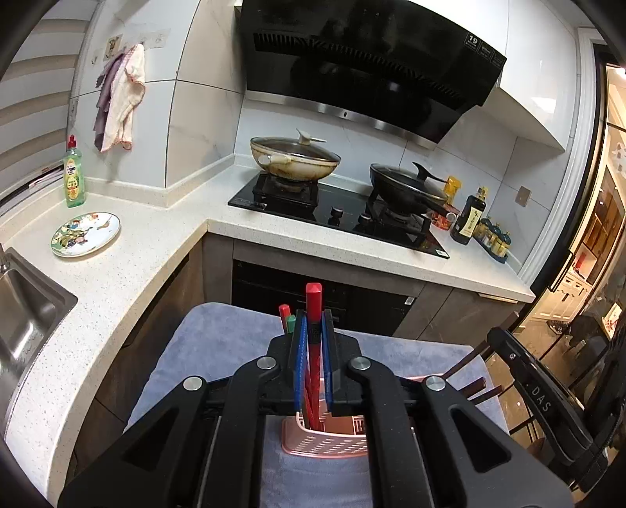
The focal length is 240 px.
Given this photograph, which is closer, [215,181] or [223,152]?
[215,181]

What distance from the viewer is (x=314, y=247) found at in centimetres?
62.7

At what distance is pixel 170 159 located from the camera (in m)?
0.536

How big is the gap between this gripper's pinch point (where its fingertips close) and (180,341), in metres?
0.345

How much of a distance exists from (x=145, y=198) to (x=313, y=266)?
1.751 ft

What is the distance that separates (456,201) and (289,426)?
1.315 metres

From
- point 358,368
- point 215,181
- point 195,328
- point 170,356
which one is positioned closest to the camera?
point 358,368

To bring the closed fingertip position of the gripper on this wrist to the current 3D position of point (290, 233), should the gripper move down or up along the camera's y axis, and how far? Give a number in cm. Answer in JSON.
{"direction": "up", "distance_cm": 8.6}

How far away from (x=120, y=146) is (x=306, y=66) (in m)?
0.711

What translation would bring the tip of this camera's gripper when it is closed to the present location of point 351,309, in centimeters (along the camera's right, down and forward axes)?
(12.2, 14.9, 63.4)

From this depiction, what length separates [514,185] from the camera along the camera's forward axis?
93.5 centimetres

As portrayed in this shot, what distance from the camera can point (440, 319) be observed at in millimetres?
786

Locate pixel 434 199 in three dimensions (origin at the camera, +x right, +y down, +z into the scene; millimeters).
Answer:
(406, -182, 720)

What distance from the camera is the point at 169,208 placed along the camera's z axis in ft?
1.906

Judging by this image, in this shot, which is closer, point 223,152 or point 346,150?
point 223,152

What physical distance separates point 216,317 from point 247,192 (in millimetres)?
479

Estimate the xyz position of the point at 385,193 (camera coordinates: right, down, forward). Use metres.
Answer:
(0.252, -0.211, 0.804)

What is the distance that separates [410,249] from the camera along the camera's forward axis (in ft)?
2.416

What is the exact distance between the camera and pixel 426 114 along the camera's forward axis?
80.0 cm

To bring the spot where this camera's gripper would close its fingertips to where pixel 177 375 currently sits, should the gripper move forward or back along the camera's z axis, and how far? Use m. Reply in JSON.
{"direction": "forward", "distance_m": 0.171}

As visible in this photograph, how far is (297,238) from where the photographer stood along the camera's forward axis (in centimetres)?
61.5

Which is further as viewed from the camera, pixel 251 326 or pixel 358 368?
pixel 251 326

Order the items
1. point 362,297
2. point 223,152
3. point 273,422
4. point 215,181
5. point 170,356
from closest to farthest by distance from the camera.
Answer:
point 273,422
point 170,356
point 362,297
point 215,181
point 223,152

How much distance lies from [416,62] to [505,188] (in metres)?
0.918

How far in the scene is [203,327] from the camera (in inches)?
15.67

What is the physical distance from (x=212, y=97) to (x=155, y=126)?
0.867 feet

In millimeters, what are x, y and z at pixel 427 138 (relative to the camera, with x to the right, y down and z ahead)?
(511, -519, 906)
